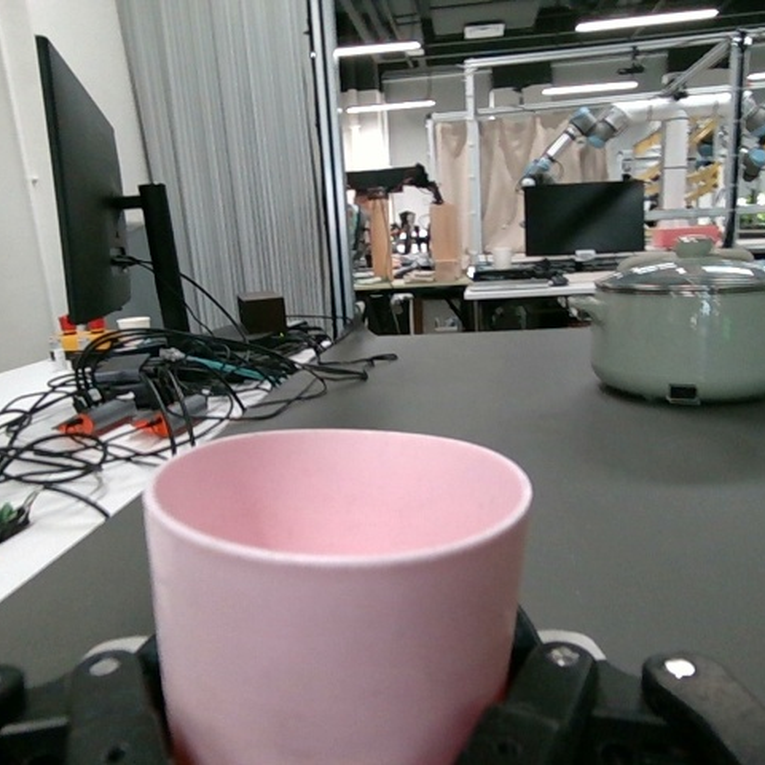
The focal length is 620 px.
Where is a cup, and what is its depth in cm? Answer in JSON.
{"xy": [335, 582], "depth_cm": 8.0}
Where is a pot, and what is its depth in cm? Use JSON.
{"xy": [689, 330], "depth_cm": 69.5}
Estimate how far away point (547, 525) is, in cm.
46.2
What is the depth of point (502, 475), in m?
0.118
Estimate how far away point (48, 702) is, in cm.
10.3
